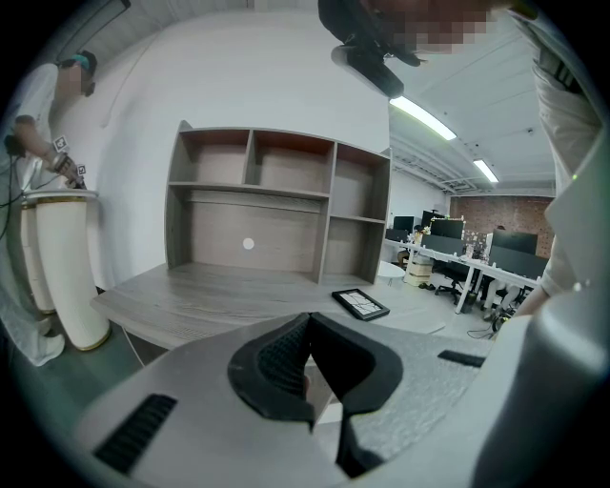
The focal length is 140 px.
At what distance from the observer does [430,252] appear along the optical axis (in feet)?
6.656

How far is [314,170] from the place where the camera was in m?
0.603

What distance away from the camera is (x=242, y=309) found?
13.29 inches

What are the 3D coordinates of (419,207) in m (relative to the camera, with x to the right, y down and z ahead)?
(3.519, -1.089, 3.753)

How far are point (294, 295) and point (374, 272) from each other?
14.94 inches

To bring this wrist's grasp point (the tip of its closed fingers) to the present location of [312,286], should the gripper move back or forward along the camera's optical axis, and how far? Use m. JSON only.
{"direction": "forward", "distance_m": 0.416}

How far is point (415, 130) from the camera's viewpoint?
1.862 meters

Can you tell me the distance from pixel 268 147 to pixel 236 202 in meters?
0.278

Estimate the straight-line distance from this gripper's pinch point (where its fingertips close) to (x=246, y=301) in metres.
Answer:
0.337

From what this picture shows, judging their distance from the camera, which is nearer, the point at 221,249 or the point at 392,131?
the point at 221,249

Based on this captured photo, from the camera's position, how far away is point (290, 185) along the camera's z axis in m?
0.598

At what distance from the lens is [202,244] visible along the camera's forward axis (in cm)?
57.1

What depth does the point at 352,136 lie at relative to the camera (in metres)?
0.600

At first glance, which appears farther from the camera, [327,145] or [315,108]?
[315,108]

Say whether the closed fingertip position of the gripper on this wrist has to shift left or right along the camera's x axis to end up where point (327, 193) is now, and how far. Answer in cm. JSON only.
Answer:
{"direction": "right", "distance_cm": 7.0}

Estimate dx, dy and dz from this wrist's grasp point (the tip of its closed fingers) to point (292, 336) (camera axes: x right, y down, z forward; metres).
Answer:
(-0.017, 0.007, -0.028)

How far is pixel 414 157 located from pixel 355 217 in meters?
3.975

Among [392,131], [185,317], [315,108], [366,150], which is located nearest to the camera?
[185,317]

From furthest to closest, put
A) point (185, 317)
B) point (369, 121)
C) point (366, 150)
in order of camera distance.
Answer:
point (369, 121) > point (366, 150) > point (185, 317)

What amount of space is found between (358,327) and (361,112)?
93.0 centimetres

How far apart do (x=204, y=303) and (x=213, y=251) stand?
32.7cm

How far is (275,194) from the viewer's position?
1.820ft

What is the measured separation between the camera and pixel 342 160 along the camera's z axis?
60.9 cm

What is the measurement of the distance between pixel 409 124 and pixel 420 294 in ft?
9.921

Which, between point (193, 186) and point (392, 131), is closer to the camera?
point (193, 186)

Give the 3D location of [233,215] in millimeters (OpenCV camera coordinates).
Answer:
(-313, -113, 576)

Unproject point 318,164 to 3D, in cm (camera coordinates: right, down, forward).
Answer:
(5.4, -35.1, 60.2)
